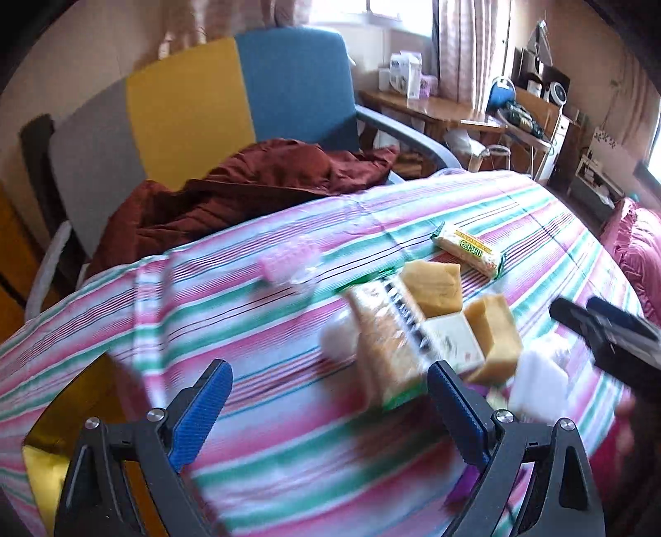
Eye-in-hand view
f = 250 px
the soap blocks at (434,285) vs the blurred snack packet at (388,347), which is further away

the soap blocks

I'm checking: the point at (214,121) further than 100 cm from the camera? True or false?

false

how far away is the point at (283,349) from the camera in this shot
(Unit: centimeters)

23.6 cm

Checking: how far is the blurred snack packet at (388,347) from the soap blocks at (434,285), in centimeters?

11.1 cm

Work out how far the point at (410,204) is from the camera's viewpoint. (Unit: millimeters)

371 mm

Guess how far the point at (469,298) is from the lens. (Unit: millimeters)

268 mm

